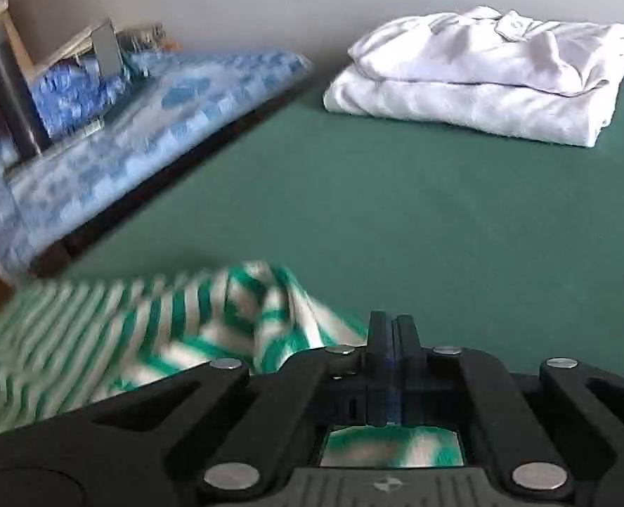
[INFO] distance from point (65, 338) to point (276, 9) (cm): 60.3
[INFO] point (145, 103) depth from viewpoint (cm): 69.7
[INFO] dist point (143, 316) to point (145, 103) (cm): 47.5
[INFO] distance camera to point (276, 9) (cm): 73.8
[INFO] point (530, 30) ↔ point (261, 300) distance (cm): 34.2
